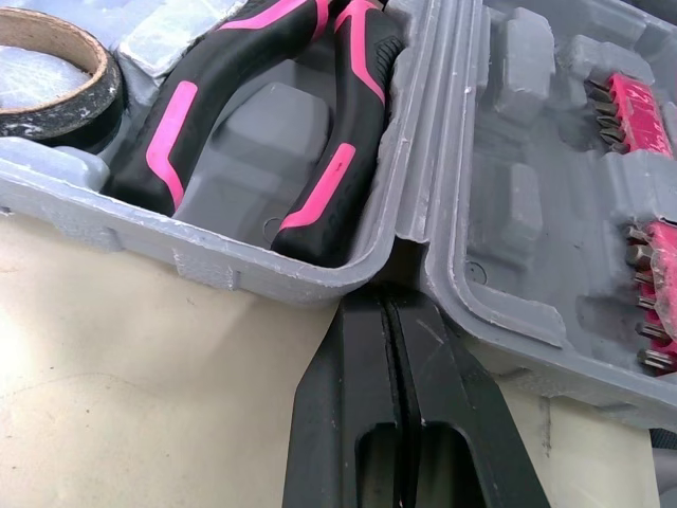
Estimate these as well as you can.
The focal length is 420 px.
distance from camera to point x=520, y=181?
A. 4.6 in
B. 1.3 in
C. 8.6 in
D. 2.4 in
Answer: A
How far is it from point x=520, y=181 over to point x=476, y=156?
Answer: 0.8 in
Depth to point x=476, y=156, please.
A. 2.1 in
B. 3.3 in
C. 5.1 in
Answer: C
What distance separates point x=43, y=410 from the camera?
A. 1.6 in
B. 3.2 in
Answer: B
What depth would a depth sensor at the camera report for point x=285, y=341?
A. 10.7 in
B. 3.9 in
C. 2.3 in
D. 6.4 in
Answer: B
